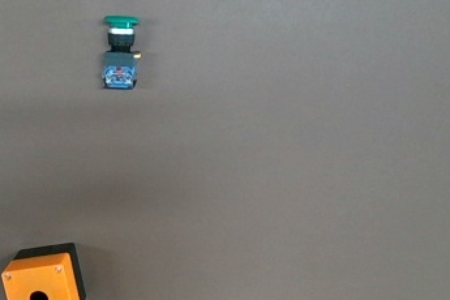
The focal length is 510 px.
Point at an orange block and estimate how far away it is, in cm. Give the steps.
Pixel: (42, 278)
Opposite edges: (6, 296), (80, 281)
Size in pixels = √((80 − 6)² + (296 − 281)²) = 76 px
Actual size ≈ 8.4 cm
Distance = focal length × actual size / size in pixels = 510 × 8.4 / 76 = 56.4 cm
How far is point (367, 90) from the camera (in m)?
0.579
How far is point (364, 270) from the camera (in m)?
0.625
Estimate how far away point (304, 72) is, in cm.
57.6
